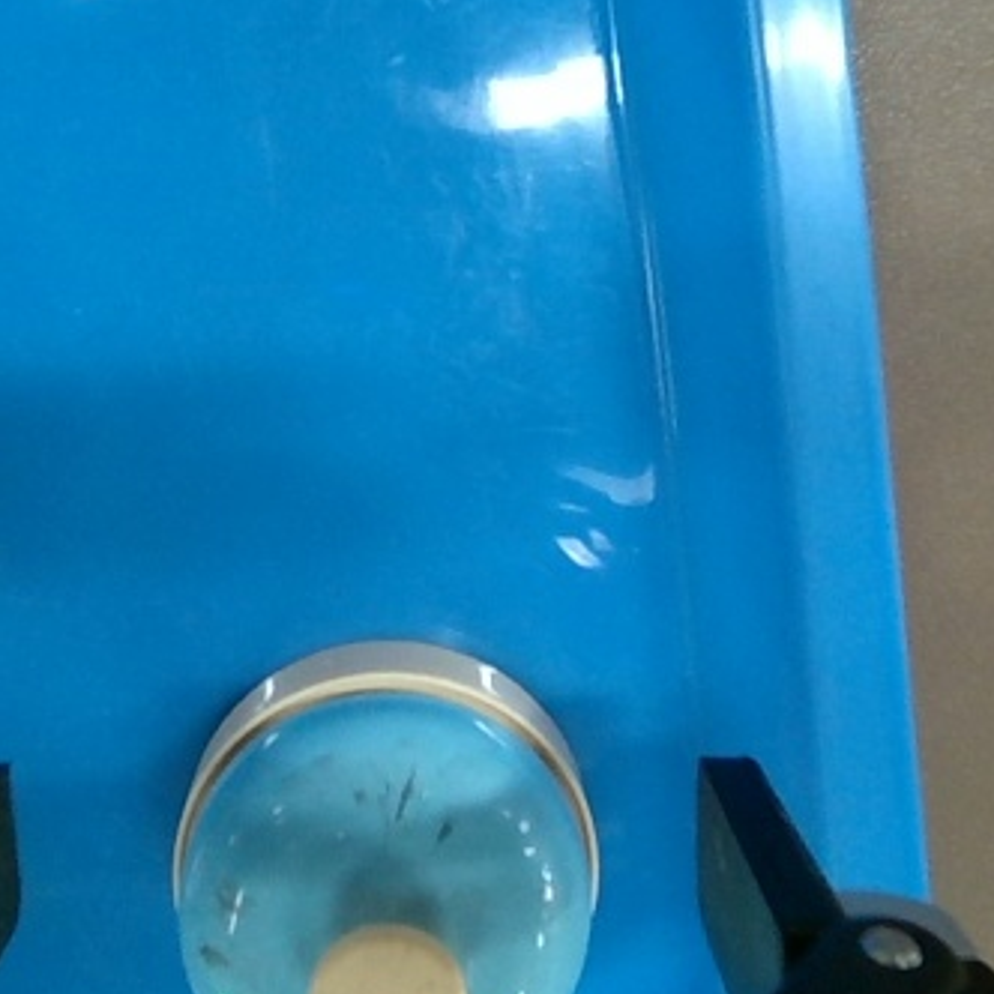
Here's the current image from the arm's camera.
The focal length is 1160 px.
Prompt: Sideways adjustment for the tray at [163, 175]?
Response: 3.0 cm left.

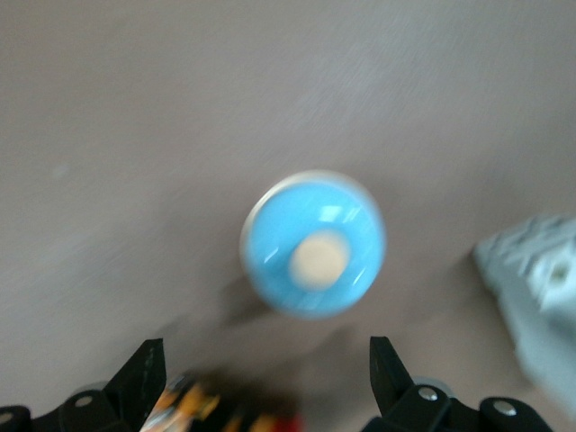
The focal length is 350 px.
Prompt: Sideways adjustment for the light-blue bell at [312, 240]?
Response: 1.9 cm right.

